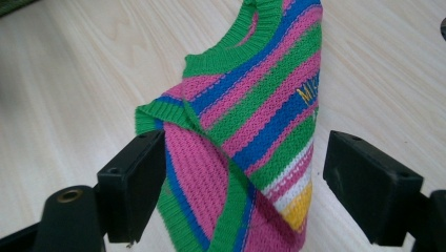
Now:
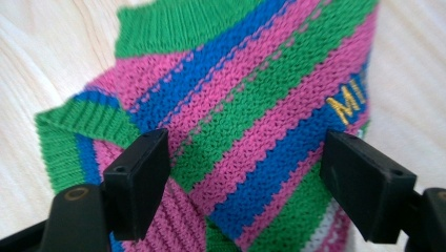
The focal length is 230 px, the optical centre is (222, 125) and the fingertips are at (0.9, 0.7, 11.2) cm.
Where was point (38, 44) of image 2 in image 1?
[134, 73]
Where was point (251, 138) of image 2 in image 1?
[256, 117]
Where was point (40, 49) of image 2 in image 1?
[135, 76]
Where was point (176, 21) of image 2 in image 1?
[216, 60]
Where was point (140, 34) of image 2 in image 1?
[197, 66]
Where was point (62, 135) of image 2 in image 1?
[149, 119]
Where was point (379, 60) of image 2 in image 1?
[325, 77]
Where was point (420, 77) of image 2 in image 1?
[351, 88]
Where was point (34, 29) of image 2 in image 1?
[133, 65]
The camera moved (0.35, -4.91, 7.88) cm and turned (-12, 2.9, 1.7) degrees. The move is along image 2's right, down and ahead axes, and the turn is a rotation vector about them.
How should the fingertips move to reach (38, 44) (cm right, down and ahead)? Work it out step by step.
In image 1: (134, 73)
Lens distortion: small
Corrected for the turn = (134, 73) rotated by (12, -2.9, -1.7) degrees = (111, 20)
Parallax in x = 111 - 38 = 73 px
Pixels from centre = 111 - 222 = -111 px
Depth = (focal length · move right - pixels from centre · move ahead) / parallax = (230 · 0.35 - (-111) · 7.88) / 73 = (80.5 - (-874.68)) / 73 = 955.18 / 73 = 13.1 cm
Right of the camera = (x - centre x) · depth / focal length = (38 - 222) · 13.1 / 230 = -10.5 cm
Down from the camera = (y - centre y) · depth / focal length = (44 - 125) · 13.1 / 230 = -4.6 cm
Offset = (right, down, depth) - fingertips = (-10.5, -4.6, 13.1) - (0.9, 0.7, 11.2) = (-11.4, -5.3, 1.9) cm
Would the fingertips close on that exact spot? no
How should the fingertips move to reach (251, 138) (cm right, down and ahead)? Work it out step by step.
In image 1: (256, 117)
Lens distortion: small
Corrected for the turn = (256, 117) rotated by (12, -2.9, -1.7) degrees = (244, 67)
Parallax in y = 67 - 138 = -71 px
Pixels from centre = 67 - 125 = -58 px
Depth = (focal length · move down - pixels from centre · move ahead) / parallax = (230 · (-4.91) - (-58) · 7.88) / (-71) = (-1129.3 - (-457.04)) / (-71) = -672.26 / (-71) = 9.5 cm
Right of the camera = (x - centre x) · depth / focal length = (251 - 222) · 9.5 / 230 = 1.2 cm
Down from the camera = (y - centre y) · depth / focal length = (138 - 125) · 9.5 / 230 = 0.5 cm
Offset = (right, down, depth) - fingertips = (1.2, 0.5, 9.5) - (0.9, 0.7, 11.2) = (0.3, -0.2, -1.7) cm
Would the fingertips close on that exact spot? yes
